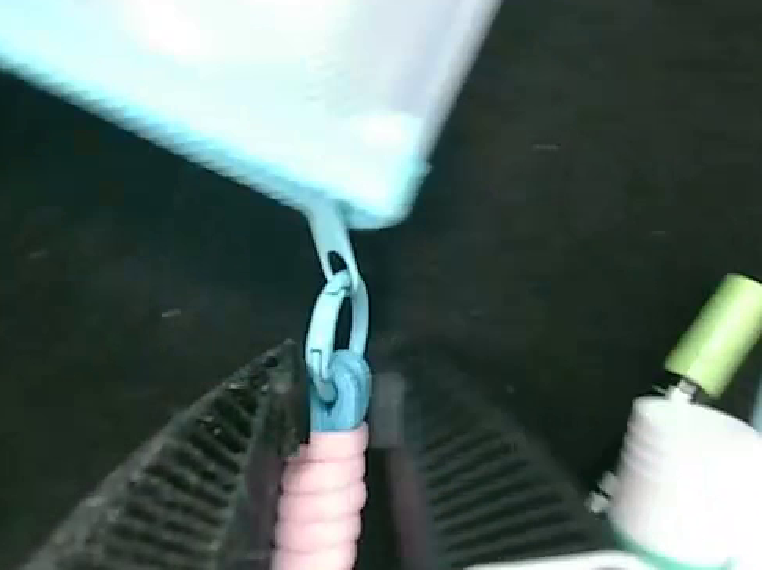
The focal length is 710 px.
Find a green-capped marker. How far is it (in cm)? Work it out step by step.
Pixel: (723, 333)
Edges: (689, 382), (760, 281)
Apparent size = √((760 − 689)² + (382 − 281)²) = 123 px
Actual size ≈ 2.6 cm
Distance from the camera = focal length × actual size ÷ apparent size = 710 × 2.6 ÷ 123 = 15.0 cm
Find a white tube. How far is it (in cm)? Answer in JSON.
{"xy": [684, 476], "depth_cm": 12.2}
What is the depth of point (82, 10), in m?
0.134
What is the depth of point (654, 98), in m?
0.154
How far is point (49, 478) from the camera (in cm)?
12.9
